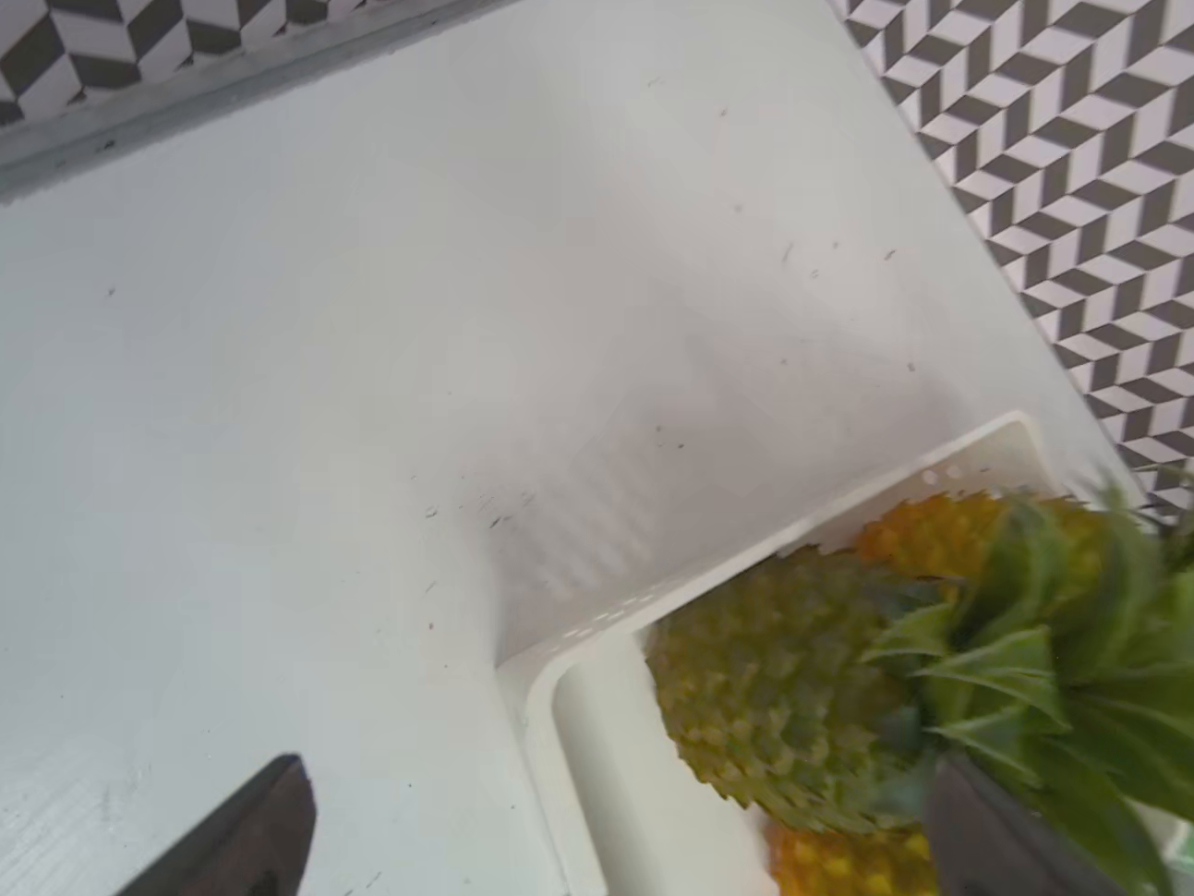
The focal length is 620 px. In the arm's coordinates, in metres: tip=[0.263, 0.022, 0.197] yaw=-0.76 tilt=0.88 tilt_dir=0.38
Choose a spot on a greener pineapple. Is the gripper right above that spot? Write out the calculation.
Greener pineapple: pixel (783, 698)
Where the gripper would land: (372, 682)
Offset right in the image ≈ 0.126 m
Offset up in the image ≈ -0.003 m
Image right, in the arm's axes = (cos(yaw), sin(yaw)) = (cos(-0.76), sin(-0.76)) = (0.725, -0.689)
Image up, in the arm's axes = (-sin(yaw), cos(yaw)) = (0.689, 0.725)
Move = offset right × image right + offset up × image up = 0.126 × (0.725, -0.689) + (-0.003) × (0.689, 0.725) = (0.089, -0.089) m
Target = tip + move = (0.263, 0.022) + (0.089, -0.089) = (0.352, -0.067) m
Distance to move = √(0.089² + (-0.089)²) = 0.126 m
Lined up (within 0.02 m)? 0.126 ≥ 0.02, so no
